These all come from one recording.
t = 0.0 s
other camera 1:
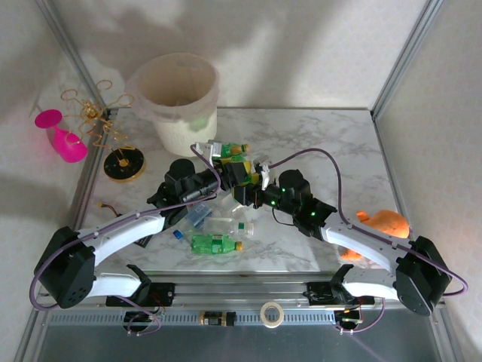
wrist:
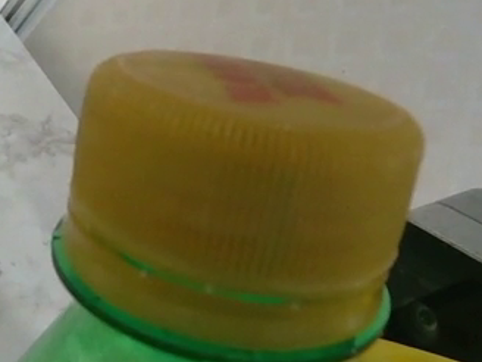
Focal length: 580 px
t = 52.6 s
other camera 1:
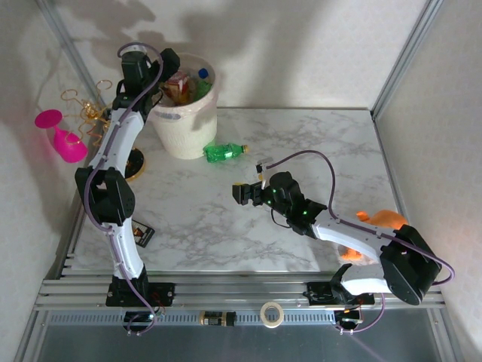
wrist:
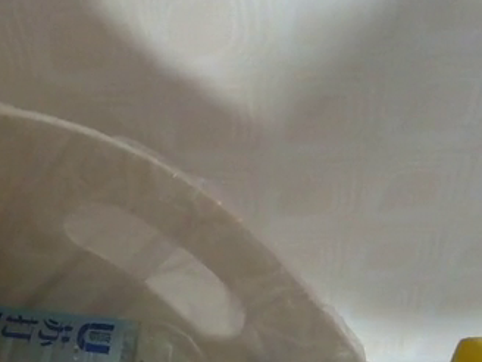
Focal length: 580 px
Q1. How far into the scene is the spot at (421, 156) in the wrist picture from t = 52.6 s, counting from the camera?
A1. 0.265m

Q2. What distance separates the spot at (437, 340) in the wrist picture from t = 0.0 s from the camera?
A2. 0.123m

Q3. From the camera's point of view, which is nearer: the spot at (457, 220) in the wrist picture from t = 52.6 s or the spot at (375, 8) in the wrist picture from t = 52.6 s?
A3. the spot at (375, 8) in the wrist picture from t = 52.6 s

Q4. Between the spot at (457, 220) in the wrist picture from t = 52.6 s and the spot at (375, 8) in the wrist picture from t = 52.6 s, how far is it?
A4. 0.126m

